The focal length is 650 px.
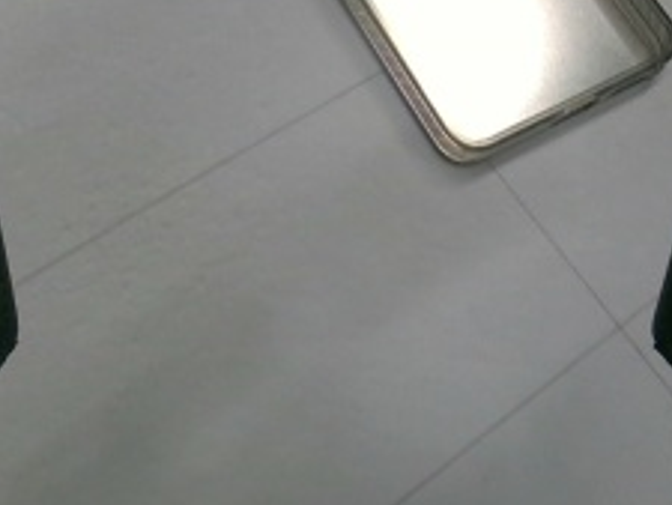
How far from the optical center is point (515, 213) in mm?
176

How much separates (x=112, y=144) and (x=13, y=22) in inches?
1.79

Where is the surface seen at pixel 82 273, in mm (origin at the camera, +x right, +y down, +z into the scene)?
(-62, 5, 153)

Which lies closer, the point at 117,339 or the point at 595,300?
the point at 117,339

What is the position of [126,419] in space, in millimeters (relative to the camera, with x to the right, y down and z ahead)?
(-48, 38, 145)

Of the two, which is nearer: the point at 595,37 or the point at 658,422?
the point at 658,422

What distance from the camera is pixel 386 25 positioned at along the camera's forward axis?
0.187 m

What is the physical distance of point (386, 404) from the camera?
156 millimetres

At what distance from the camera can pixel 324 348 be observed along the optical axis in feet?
0.516

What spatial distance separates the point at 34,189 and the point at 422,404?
109 millimetres

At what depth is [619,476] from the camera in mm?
159

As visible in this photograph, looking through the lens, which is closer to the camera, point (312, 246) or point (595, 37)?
point (312, 246)

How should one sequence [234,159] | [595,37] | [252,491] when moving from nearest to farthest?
[252,491], [234,159], [595,37]

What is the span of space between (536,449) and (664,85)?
0.371 feet

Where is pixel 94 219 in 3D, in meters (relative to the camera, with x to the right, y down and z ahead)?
(-0.060, -0.008, 0.157)

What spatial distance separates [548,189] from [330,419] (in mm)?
85

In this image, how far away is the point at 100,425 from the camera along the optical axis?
144 mm

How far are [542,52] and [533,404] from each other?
3.95 inches

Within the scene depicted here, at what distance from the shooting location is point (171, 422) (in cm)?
14.6

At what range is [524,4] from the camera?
196 millimetres

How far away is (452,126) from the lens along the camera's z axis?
18.0 centimetres

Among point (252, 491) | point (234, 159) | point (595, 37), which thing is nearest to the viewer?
point (252, 491)

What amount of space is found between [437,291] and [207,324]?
0.190ft
